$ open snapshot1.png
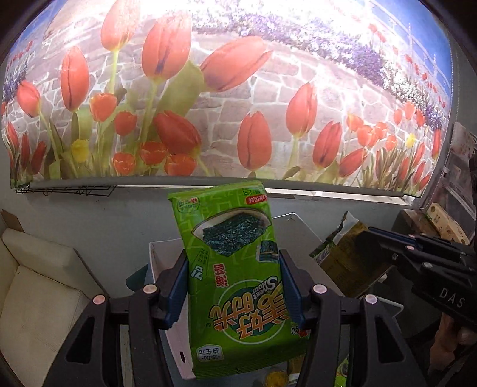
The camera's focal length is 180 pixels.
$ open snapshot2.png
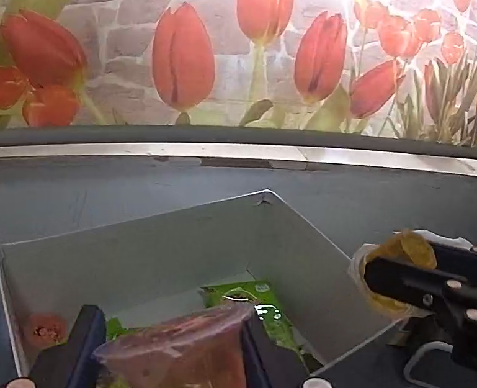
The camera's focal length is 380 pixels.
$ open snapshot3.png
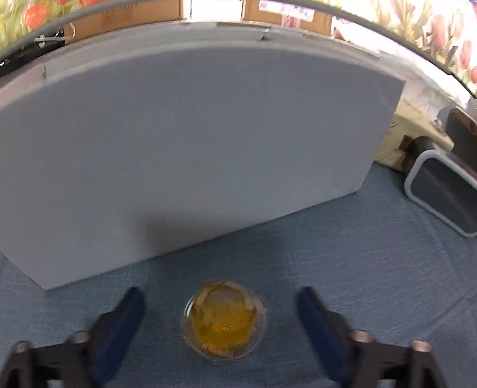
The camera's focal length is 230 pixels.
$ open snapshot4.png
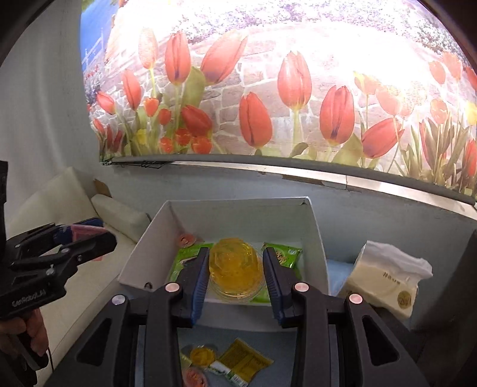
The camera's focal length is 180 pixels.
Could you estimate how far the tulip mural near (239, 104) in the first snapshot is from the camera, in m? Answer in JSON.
{"result_m": 0.256}
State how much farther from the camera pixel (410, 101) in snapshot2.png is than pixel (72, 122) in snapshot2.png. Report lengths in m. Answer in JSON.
{"result_m": 0.111}
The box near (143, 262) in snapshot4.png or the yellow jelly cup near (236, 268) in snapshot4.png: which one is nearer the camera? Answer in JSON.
{"result": "yellow jelly cup"}
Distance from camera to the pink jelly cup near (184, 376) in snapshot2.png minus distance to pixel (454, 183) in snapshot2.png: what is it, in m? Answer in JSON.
{"result_m": -0.499}
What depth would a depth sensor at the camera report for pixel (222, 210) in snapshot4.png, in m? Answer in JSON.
{"result_m": 0.361}
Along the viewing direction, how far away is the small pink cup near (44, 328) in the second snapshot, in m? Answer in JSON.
{"result_m": 0.306}
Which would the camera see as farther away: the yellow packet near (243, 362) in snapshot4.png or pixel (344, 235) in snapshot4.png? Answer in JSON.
{"result": "pixel (344, 235) in snapshot4.png"}
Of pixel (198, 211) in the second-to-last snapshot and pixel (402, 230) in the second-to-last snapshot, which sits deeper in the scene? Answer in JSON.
{"result": "pixel (402, 230) in the second-to-last snapshot"}
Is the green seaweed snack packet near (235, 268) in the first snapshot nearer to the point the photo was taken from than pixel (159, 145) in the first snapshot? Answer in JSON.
{"result": true}
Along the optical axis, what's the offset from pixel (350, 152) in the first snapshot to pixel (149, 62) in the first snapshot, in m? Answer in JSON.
{"result_m": -0.122}
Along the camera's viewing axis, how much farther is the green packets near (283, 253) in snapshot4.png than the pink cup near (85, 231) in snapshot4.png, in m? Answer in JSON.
{"result_m": 0.212}
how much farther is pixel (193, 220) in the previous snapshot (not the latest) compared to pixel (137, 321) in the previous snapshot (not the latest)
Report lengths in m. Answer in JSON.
{"result_m": 0.047}
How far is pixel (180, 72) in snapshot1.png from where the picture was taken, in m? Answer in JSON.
{"result_m": 0.215}
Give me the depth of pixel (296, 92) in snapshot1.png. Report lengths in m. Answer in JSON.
{"result_m": 0.248}
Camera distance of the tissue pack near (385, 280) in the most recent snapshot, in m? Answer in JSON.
{"result_m": 0.186}
